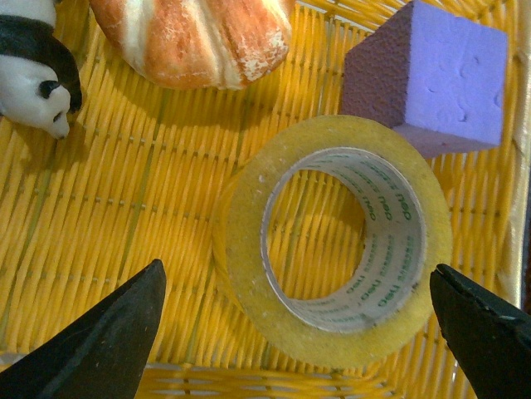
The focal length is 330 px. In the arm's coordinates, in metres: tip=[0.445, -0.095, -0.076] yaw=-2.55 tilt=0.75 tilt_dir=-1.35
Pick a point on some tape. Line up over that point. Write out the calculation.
Tape: at (241, 249)
Spot straight below the gripper: (258, 270)
Error right in the image ≈ -0.008 m
Error up in the image ≈ 0.008 m
Image right, in the arm's axes = (cos(yaw), sin(yaw)) = (cos(-2.55), sin(-2.55)) = (-0.830, -0.558)
Image up, in the arm's axes = (-sin(yaw), cos(yaw)) = (0.558, -0.830)
Move = error right × image right + error up × image up = -0.008 × (-0.830, -0.558) + 0.008 × (0.558, -0.830) = (0.011, -0.002) m
New position = tip + move = (0.445, -0.095) + (0.011, -0.002) = (0.456, -0.097) m
Distance to move = √(0.011² + (-0.002)²) = 0.011 m
Lined up already (within 0.02 m)? 0.011 < 0.02, so yes
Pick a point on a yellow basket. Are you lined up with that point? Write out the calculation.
Yellow basket: at (99, 216)
Spot straight below the gripper: (258, 270)
Error right in the image ≈ -0.066 m
Error up in the image ≈ 0.024 m
Image right, in the arm's axes = (cos(yaw), sin(yaw)) = (cos(-2.55), sin(-2.55)) = (-0.830, -0.558)
Image up, in the arm's axes = (-sin(yaw), cos(yaw)) = (0.558, -0.830)
Move = error right × image right + error up × image up = -0.066 × (-0.830, -0.558) + 0.024 × (0.558, -0.830) = (0.068, 0.017) m
New position = tip + move = (0.445, -0.095) + (0.068, 0.017) = (0.513, -0.078) m
Distance to move = √(0.068² + 0.017²) = 0.070 m
Lined up (within 0.02 m)? 0.070 ≥ 0.02, so no
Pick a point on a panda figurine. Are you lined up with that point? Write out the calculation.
Panda figurine: at (37, 79)
Spot straight below the gripper: (258, 270)
Error right in the image ≈ -0.088 m
Error up in the image ≈ 0.071 m
Image right, in the arm's axes = (cos(yaw), sin(yaw)) = (cos(-2.55), sin(-2.55)) = (-0.830, -0.558)
Image up, in the arm's axes = (-sin(yaw), cos(yaw)) = (0.558, -0.830)
Move = error right × image right + error up × image up = -0.088 × (-0.830, -0.558) + 0.071 × (0.558, -0.830) = (0.113, -0.010) m
New position = tip + move = (0.445, -0.095) + (0.113, -0.010) = (0.558, -0.105) m
Distance to move = √(0.113² + (-0.010)²) = 0.113 m
Lined up (within 0.02 m)? 0.113 ≥ 0.02, so no
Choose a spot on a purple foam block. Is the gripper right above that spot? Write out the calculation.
Purple foam block: at (440, 79)
Spot straight below the gripper: (258, 270)
Error right in the image ≈ 0.079 m
Error up in the image ≈ 0.088 m
Image right, in the arm's axes = (cos(yaw), sin(yaw)) = (cos(-2.55), sin(-2.55)) = (-0.830, -0.558)
Image up, in the arm's axes = (-sin(yaw), cos(yaw)) = (0.558, -0.830)
Move = error right × image right + error up × image up = 0.079 × (-0.830, -0.558) + 0.088 × (0.558, -0.830) = (-0.016, -0.117) m
New position = tip + move = (0.445, -0.095) + (-0.016, -0.117) = (0.429, -0.212) m
Distance to move = √((-0.016)² + (-0.117)²) = 0.118 m
Lined up (within 0.02 m)? 0.118 ≥ 0.02, so no
